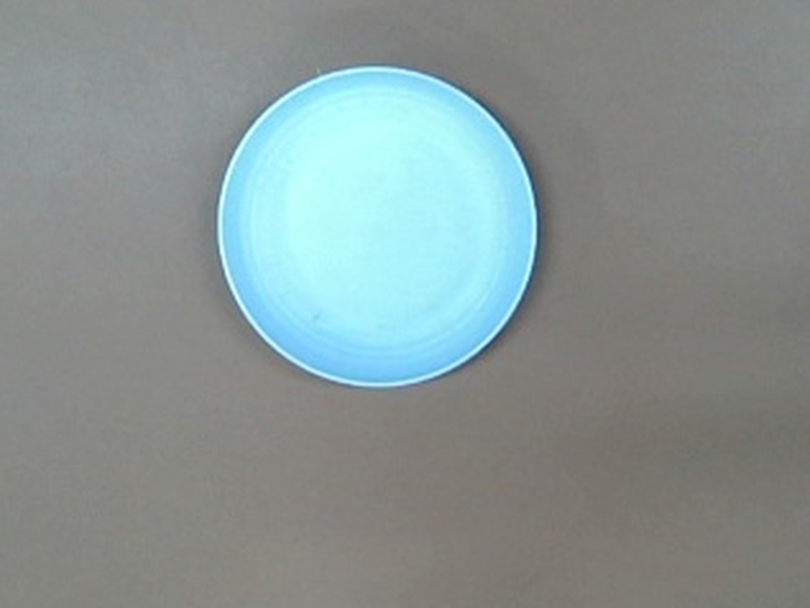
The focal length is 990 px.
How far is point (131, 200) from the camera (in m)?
0.64
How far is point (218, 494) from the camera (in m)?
0.67
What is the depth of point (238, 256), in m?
0.63
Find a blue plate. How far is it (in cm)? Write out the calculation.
Pixel: (374, 203)
Endpoints: (263, 114), (489, 340)
Size in the image = √((489 − 263)² + (340 − 114)²) = 320 px
True size ≈ 19.9 cm
Distance from the camera = focal length × true size / size in the image = 990 × 19.9 / 320 = 61.6 cm
